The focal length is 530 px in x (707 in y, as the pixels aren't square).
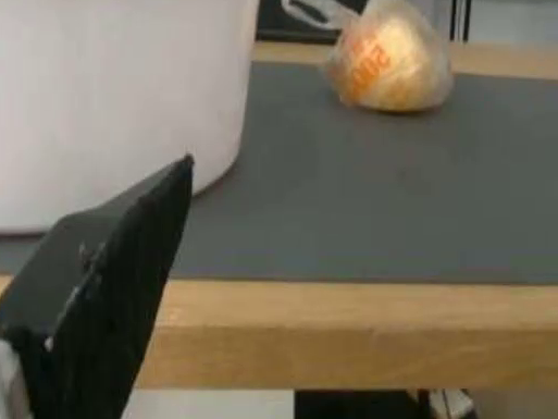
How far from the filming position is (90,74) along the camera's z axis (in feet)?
0.745

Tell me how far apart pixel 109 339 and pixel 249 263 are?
0.464ft

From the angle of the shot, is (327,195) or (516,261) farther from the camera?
(327,195)

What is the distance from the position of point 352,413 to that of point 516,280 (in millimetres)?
1080

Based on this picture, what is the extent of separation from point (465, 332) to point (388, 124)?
0.216m

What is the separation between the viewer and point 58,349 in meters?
0.082

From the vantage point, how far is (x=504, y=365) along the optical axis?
0.207 meters

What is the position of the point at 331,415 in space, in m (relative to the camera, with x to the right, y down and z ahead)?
(0.126, 0.361, 1.244)

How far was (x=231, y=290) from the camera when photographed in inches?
8.76

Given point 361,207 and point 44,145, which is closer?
point 44,145

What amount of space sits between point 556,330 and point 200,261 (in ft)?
0.494

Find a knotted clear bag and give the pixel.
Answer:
[385,57]

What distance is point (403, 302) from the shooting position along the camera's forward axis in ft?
0.702

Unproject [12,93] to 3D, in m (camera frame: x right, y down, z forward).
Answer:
(-0.103, -0.034, 0.222)

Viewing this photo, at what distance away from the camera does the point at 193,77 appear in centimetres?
25.7

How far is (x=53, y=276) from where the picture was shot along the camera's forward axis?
0.091m

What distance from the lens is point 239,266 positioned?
0.771ft

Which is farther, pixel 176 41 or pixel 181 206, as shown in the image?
pixel 176 41
